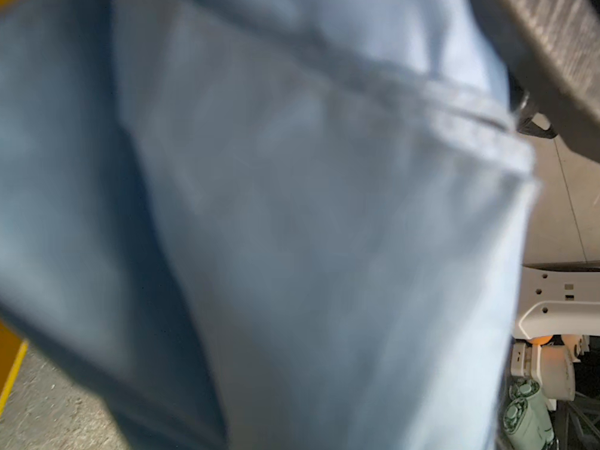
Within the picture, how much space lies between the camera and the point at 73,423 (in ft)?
0.930

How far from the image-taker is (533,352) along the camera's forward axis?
813 mm

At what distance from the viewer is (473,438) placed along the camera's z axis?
6.1 centimetres

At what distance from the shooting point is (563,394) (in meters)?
0.793

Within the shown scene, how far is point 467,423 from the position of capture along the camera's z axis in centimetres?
6.0

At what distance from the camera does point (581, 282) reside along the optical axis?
14.11 inches

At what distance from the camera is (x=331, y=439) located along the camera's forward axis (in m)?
0.061
